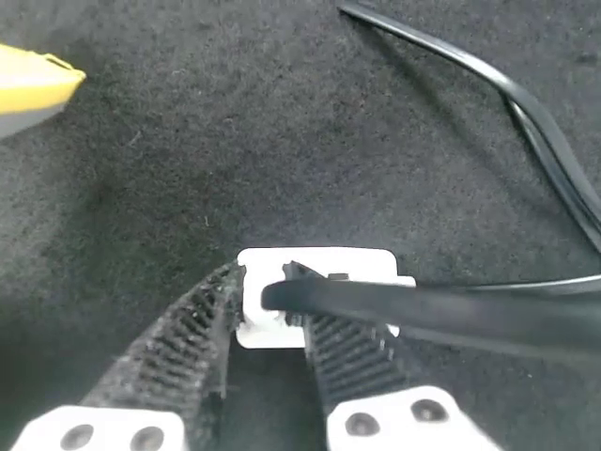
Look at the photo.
[INFO] depth order the surface at <57, 80> vs the surface at <150, 195> - farther: the surface at <150, 195>
[INFO] the surface at <57, 80> to the surface at <128, 40> straight line: 4.8 cm
[INFO] viewer distance to the surface at <167, 101>: 14.3 cm
[INFO] the surface at <511, 113> depth from viewpoint: 14.8 cm
[INFO] distance between the surface at <479, 198> and the surface at <167, 101>: 11.1 cm
[INFO] camera range to the surface at <278, 243>: 14.3 cm
[INFO] the surface at <128, 40> depth from viewpoint: 14.3 cm
[INFO] the surface at <479, 198> depth value: 14.7 cm
